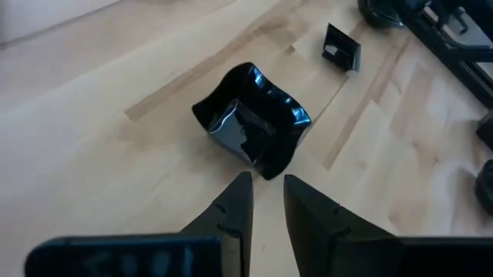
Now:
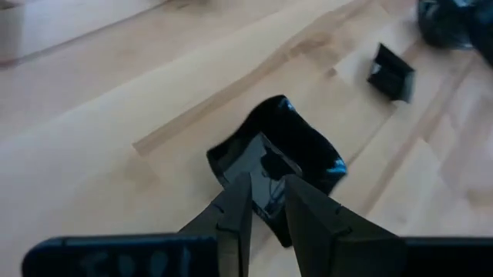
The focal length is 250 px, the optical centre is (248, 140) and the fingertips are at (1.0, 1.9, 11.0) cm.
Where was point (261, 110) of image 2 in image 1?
[234, 74]
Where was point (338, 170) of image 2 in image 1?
[304, 121]
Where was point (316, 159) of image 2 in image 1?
[284, 115]
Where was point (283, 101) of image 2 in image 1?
[252, 68]
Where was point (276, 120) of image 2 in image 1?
[247, 86]
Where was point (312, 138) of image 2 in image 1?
[279, 97]
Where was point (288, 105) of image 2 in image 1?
[256, 71]
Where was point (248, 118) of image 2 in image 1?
[223, 79]
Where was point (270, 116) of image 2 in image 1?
[242, 82]
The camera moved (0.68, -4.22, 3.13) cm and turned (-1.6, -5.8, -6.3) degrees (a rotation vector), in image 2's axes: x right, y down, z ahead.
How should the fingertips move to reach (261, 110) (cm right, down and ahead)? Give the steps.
Match in image 1: (234, 74)
Lens distortion: small
Without the rotation = (234, 74) rotated by (1.6, 5.8, 6.3) degrees = (267, 67)
Parallax in y = 67 - 110 = -43 px
Pixels from centre = 67 - 140 = -73 px
Depth = (focal length · move down - pixels from centre · move ahead) / parallax = (250 · (-4.22) - (-73) · 3.13) / (-43) = (-1055 - (-228.49)) / (-43) = -826.51 / (-43) = 19.2 cm
Right of the camera = (x - centre x) · depth / focal length = (261 - 248) · 19.2 / 250 = 1.0 cm
Down from the camera = (y - centre y) · depth / focal length = (110 - 140) · 19.2 / 250 = -2.3 cm
Offset = (right, down, depth) - fingertips = (1.0, -2.3, 19.2) - (1.0, 1.9, 11.0) = (0.0, -4.2, 8.2) cm
Between the fingers? no
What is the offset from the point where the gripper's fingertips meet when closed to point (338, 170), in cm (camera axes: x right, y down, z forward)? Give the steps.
Match in image 1: (304, 121)
Lens distortion: small
Without the rotation = (304, 121) rotated by (1.6, 5.8, 6.3) degrees = (334, 121)
Parallax in y = 121 - 170 = -49 px
Pixels from centre = 121 - 140 = -19 px
Depth = (focal length · move down - pixels from centre · move ahead) / parallax = (250 · (-4.22) - (-19) · 3.13) / (-49) = (-1055 - (-59.47)) / (-49) = -995.53 / (-49) = 20.3 cm
Right of the camera = (x - centre x) · depth / focal length = (338 - 248) · 20.3 / 250 = 7.3 cm
Down from the camera = (y - centre y) · depth / focal length = (170 - 140) · 20.3 / 250 = 2.4 cm
Offset = (right, down, depth) - fingertips = (7.3, 2.4, 20.3) - (1.0, 1.9, 11.0) = (6.3, 0.5, 9.3) cm
Between the fingers? no
